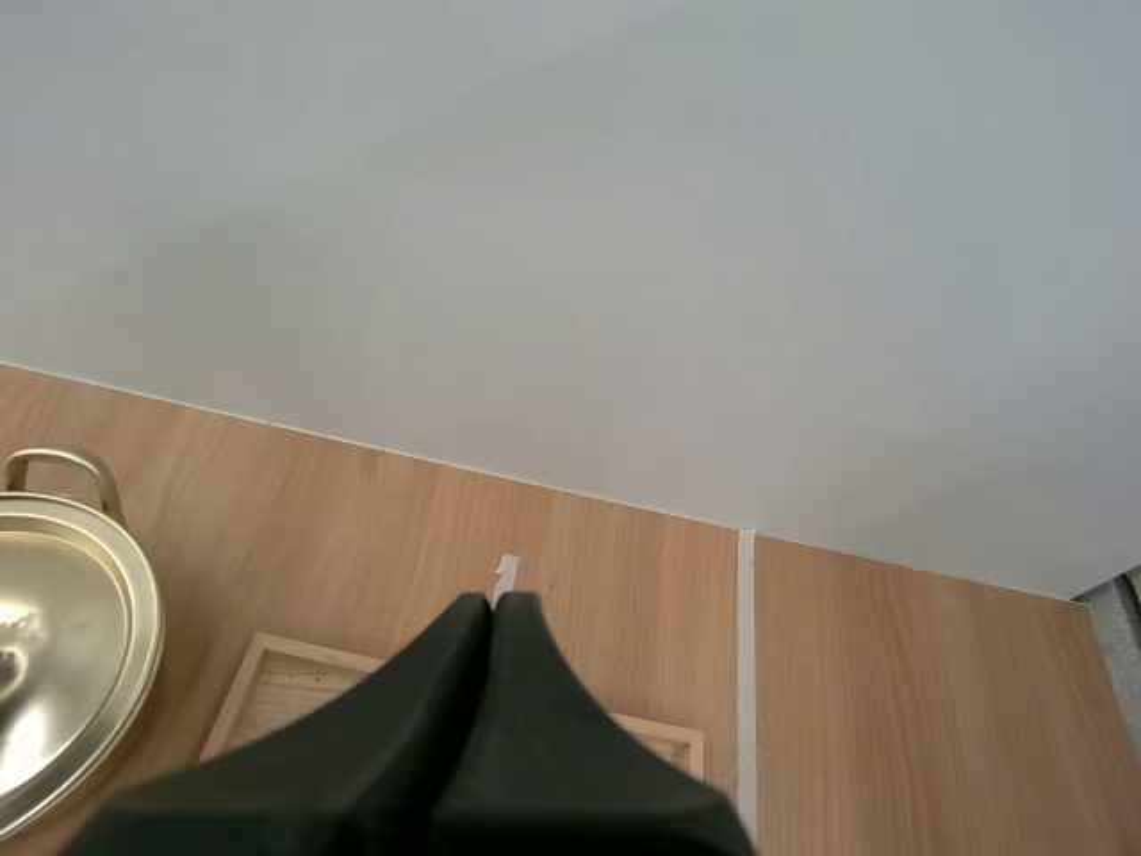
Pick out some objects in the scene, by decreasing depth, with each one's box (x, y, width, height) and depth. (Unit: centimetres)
wooden tray: [200, 633, 504, 146], 38.6 cm
gold metal pot: [0, 448, 164, 392], 33.2 cm

